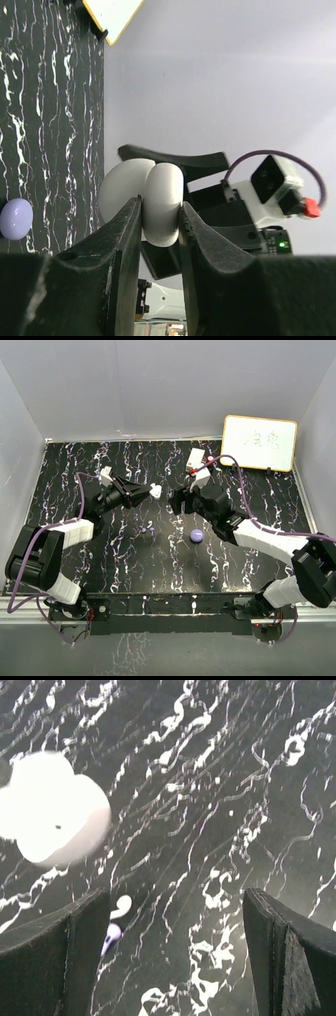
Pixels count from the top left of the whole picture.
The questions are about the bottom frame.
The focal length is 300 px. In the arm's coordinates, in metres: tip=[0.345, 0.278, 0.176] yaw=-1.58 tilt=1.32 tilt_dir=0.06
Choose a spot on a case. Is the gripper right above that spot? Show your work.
Case: pixel (48, 818)
Going straight down, the gripper lands at: (217, 943)
Error right in the image ≈ -0.054 m
Error up in the image ≈ 0.031 m
Image right, in the arm's axes = (cos(yaw), sin(yaw)) = (cos(-1.58), sin(-1.58)) = (-0.009, -1.000)
Image up, in the arm's axes = (-sin(yaw), cos(yaw)) = (1.000, -0.009)
Move = error right × image right + error up × image up = -0.054 × (-0.009, -1.000) + 0.031 × (1.000, -0.009) = (0.031, 0.054) m
New position = tip + move = (0.345, 0.278) + (0.031, 0.054) = (0.376, 0.332) m
Length of the move = √(0.031² + 0.054²) = 0.062 m
Lined up (within 0.02 m)? 0.062 ≥ 0.02, so no
